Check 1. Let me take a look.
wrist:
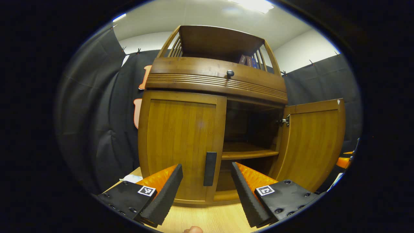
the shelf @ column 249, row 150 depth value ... 16 inches.
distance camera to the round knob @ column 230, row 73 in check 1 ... 12 inches.
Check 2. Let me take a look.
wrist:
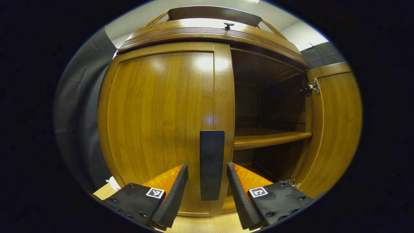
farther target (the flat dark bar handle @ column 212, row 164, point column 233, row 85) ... Point column 233, row 85.
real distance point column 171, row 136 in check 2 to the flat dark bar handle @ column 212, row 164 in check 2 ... 3 inches.
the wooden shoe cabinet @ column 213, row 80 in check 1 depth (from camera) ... 12 inches.
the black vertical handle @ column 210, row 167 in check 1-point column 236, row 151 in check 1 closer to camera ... The black vertical handle @ column 210, row 167 in check 1.
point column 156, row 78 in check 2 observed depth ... 6 inches.
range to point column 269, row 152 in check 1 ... 14 inches.
